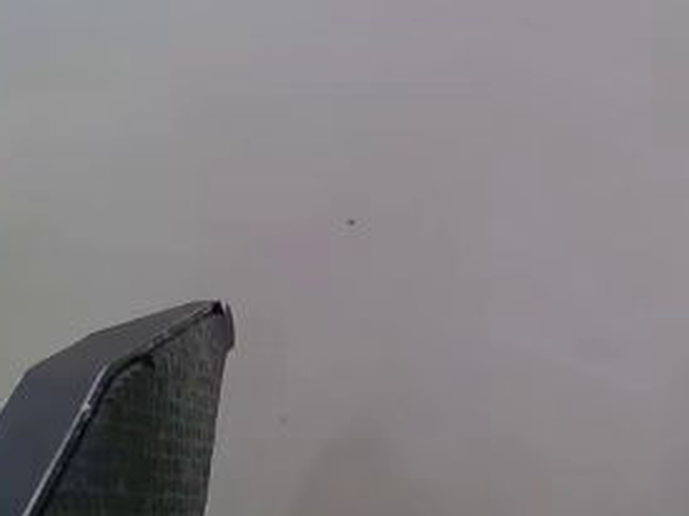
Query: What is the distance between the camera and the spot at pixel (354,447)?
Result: Around 12.0 centimeters.
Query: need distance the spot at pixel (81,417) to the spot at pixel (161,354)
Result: Around 1.4 centimeters.
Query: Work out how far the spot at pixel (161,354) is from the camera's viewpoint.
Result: Around 8.4 centimeters.
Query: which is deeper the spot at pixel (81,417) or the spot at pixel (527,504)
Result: The spot at pixel (527,504).
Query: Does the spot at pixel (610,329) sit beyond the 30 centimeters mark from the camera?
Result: No.
